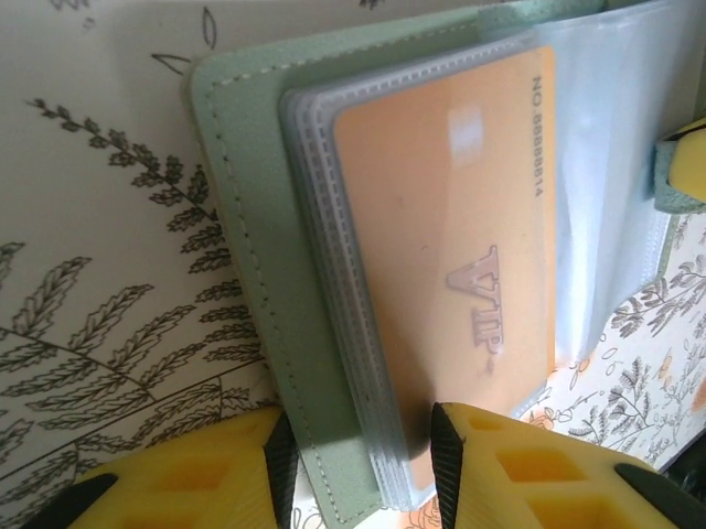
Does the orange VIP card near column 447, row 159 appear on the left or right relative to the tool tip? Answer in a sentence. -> Relative to my fingers, the orange VIP card is on my right.
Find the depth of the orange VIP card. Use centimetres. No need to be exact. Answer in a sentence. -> From the viewpoint of this photo, the orange VIP card is 8 cm away.
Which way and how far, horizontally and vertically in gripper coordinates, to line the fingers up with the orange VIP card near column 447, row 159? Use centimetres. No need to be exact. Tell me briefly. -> Go 1 cm right and 6 cm up.
